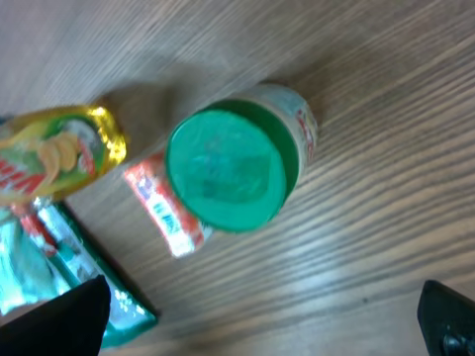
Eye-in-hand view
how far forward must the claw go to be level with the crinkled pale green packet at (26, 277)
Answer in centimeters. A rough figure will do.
Roughly 21 cm.

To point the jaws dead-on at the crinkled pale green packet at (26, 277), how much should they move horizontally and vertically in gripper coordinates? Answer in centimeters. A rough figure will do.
27 cm left, 18 cm down.

